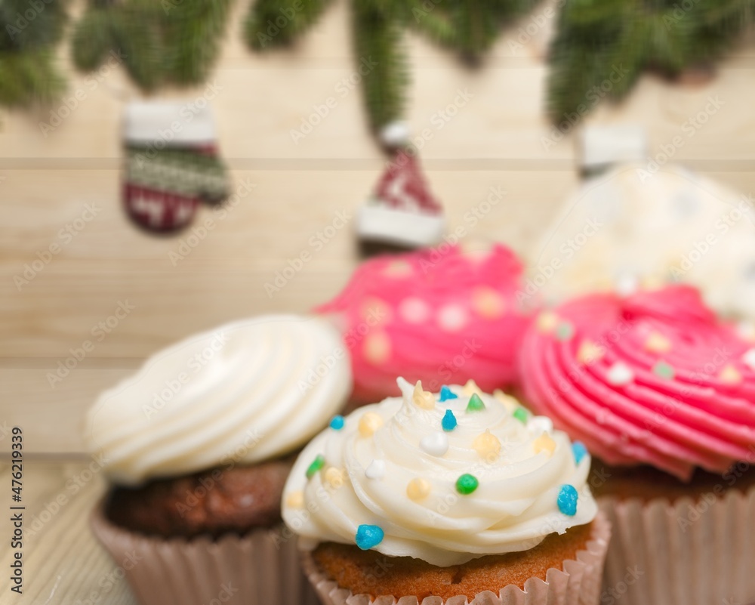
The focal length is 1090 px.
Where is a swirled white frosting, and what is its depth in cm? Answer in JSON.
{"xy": [436, 501], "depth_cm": 24.4}
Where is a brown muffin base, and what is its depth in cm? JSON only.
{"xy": [445, 578], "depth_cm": 25.2}
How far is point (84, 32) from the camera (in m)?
0.370
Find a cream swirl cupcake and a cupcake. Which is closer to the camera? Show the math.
Cream swirl cupcake: at (223, 399), depth: about 28.5 cm
Cupcake: at (432, 319), depth: about 31.5 cm
Compare the depths: 28.5 < 31.5
Closer to the camera: cream swirl cupcake
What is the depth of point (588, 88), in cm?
36.8
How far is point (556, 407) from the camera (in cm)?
28.9
